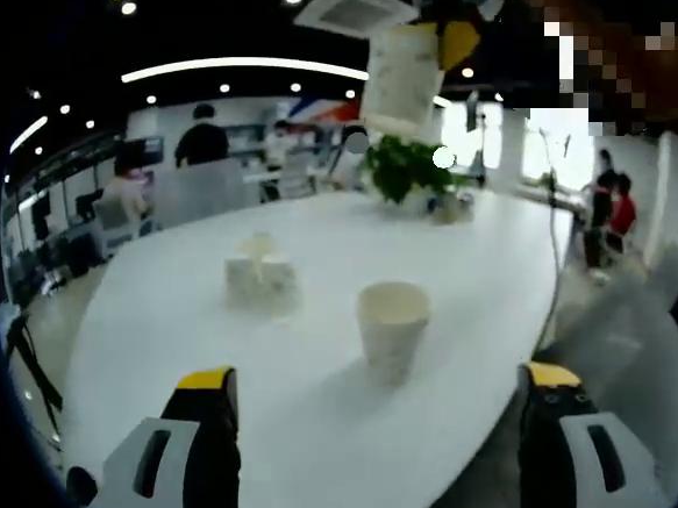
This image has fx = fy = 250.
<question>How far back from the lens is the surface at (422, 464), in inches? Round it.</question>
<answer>6</answer>
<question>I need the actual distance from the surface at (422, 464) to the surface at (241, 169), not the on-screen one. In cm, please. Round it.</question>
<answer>125</answer>
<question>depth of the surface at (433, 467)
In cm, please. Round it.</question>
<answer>14</answer>
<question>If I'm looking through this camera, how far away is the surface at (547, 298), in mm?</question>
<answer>341</answer>
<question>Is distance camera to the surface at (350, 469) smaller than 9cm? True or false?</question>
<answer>false</answer>
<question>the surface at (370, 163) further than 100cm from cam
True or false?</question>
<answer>false</answer>
